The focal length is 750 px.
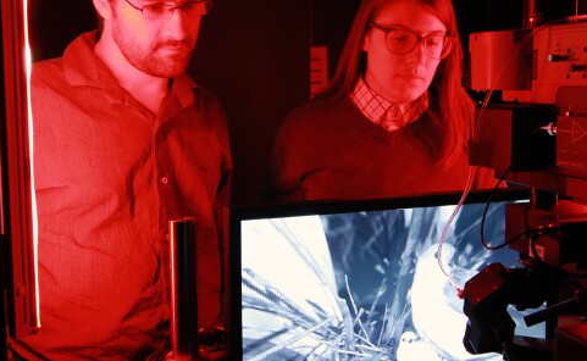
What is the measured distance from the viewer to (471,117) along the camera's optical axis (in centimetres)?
175

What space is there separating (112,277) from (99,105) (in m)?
0.34

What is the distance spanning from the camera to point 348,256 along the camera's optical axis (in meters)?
1.22

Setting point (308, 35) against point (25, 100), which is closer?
point (25, 100)

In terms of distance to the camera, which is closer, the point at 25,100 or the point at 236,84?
the point at 25,100

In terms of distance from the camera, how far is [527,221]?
0.84m

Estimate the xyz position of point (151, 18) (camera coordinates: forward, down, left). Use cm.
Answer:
(149, -32, 28)

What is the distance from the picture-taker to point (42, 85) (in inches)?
56.8

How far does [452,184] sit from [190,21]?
694 mm

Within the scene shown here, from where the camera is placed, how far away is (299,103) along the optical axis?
162 cm

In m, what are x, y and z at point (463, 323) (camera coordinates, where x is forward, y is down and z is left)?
(1.29, 0.25, -0.30)

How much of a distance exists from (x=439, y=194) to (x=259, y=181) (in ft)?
1.59

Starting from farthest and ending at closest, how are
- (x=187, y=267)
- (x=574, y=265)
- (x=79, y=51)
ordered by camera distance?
(x=79, y=51)
(x=187, y=267)
(x=574, y=265)

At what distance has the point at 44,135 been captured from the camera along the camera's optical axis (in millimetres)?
1449

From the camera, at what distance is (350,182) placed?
5.50 ft

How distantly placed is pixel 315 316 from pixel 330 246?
11 centimetres

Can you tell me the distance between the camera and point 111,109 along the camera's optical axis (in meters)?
1.49

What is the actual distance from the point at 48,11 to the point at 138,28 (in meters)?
0.17

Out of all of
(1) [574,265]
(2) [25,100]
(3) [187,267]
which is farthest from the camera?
(3) [187,267]

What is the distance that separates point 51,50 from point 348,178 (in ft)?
2.19

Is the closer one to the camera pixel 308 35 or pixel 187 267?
pixel 187 267

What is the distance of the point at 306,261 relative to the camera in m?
1.20

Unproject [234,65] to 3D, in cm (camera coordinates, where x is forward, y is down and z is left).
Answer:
(155, -24, 12)
